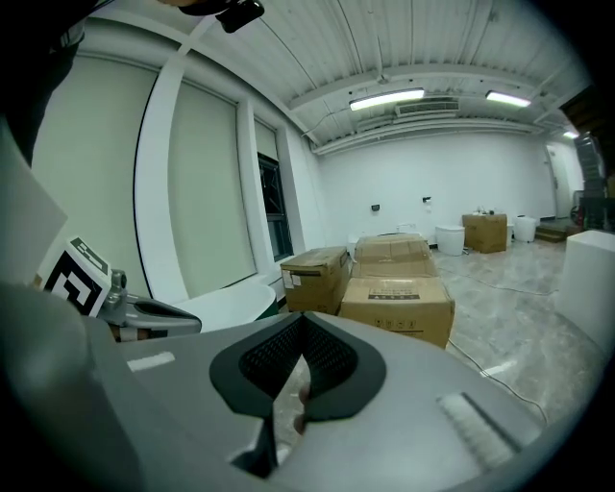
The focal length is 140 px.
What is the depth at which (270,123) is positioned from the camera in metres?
1.88

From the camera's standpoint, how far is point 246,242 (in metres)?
1.47

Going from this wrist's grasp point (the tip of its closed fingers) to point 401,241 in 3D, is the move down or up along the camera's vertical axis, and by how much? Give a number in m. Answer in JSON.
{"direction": "up", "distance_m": 0.095}

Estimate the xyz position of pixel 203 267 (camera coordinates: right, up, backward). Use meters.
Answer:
(-0.800, -0.162, -1.043)

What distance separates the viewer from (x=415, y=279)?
0.72m

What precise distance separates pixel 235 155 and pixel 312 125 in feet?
6.53

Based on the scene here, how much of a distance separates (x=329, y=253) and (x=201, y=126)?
1.81 meters

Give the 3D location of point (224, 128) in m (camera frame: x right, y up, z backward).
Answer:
(-0.852, 1.299, -1.218)

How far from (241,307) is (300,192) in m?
1.86

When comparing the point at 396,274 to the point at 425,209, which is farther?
the point at 425,209

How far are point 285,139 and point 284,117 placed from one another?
0.49 m

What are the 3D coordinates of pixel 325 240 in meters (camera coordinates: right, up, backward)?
(0.454, 0.136, -2.923)

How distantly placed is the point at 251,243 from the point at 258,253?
0.14m

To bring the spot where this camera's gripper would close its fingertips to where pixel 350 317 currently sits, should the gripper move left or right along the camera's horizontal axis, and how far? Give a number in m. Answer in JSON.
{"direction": "right", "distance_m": 0.246}

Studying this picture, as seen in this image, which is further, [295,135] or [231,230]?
[295,135]

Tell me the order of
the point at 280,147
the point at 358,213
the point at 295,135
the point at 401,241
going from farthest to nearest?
the point at 358,213, the point at 295,135, the point at 280,147, the point at 401,241

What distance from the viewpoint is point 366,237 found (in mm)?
1203

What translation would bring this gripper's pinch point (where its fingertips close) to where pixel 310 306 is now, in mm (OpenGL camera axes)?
(79, -464, -1131)

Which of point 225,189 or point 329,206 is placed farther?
point 329,206

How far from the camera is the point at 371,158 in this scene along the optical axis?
268.2 cm

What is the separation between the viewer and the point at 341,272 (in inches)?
54.86

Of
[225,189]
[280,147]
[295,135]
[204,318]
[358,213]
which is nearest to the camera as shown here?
[204,318]

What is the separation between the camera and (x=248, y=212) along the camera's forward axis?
146.3 centimetres

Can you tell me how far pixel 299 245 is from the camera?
223.2 centimetres

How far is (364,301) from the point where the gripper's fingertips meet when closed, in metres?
0.66

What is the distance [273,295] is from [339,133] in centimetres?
360.8

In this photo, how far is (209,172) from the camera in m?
1.12
